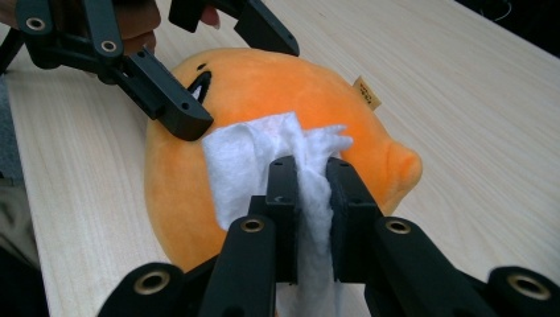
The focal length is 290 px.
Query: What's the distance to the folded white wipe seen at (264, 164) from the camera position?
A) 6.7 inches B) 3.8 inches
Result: B
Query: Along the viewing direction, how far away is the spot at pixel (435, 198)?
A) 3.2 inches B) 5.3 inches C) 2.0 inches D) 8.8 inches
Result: D
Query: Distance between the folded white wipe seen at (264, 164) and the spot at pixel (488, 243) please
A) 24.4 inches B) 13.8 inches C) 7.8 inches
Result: C
